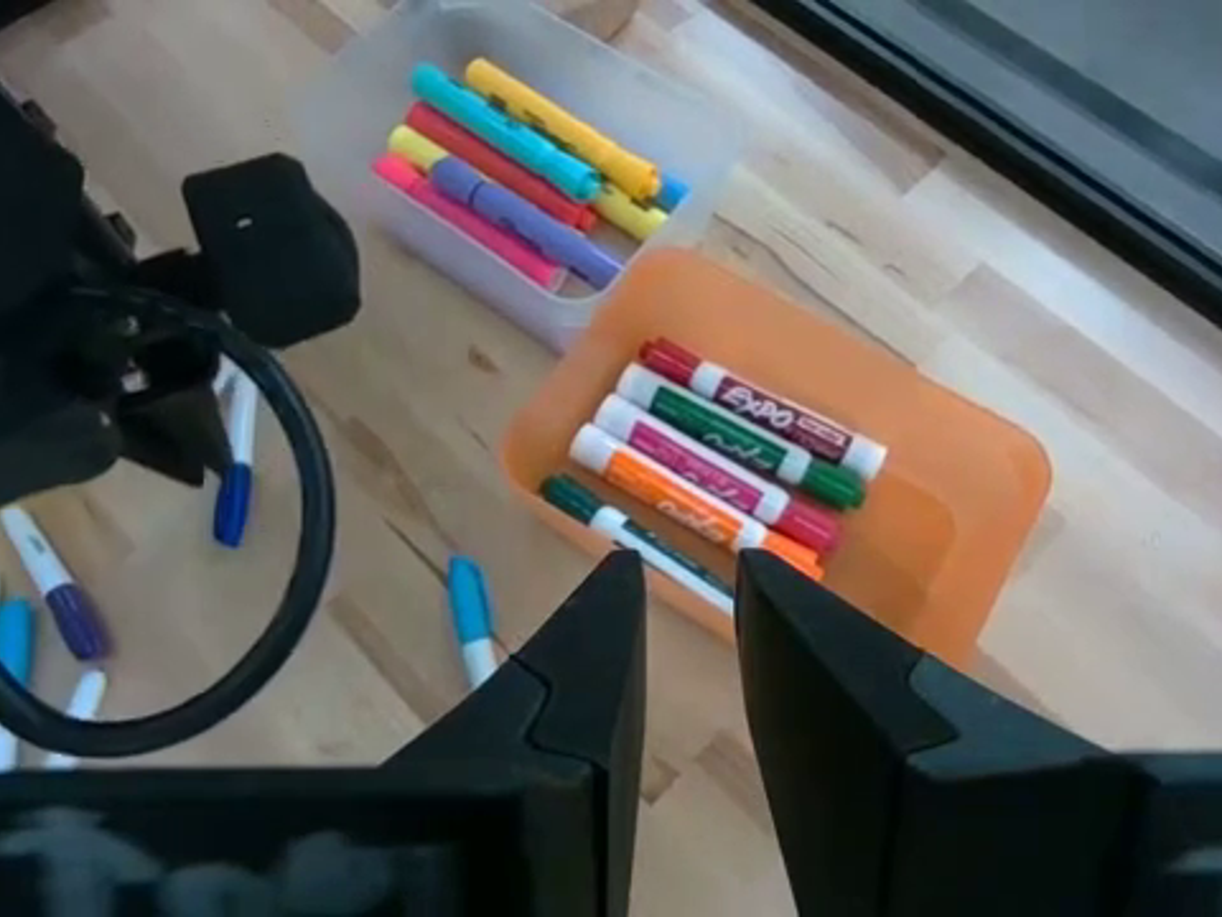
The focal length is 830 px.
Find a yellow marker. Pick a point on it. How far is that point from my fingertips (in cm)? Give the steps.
Where the fingertips would meet: at (707, 593), depth ≈ 10.9 cm
Yellow marker: at (627, 169), depth ≈ 41.3 cm
Ahead = object depth - fingertip depth = 41.3 - 10.9 = 30.4 cm
Right of the fingertips ≈ -1.0 cm
Down from the fingertips ≈ -16.0 cm
Total distance = √(ahead² + right² + down²) = √(30.4² + (-1.0)² + (-16.0)²) = 34.4 cm
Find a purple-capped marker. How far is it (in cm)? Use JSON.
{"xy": [75, 610], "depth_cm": 34.6}
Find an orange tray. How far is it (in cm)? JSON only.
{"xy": [917, 564], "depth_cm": 36.6}
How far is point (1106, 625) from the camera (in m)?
0.356
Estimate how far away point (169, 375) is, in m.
0.280
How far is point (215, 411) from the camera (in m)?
0.314
